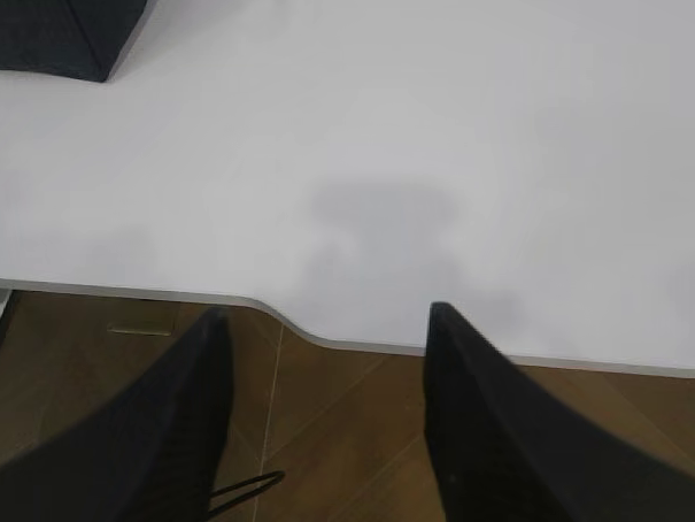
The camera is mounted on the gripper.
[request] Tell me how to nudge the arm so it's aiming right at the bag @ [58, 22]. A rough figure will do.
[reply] It needs 0.18 m to the left and 0.04 m up.
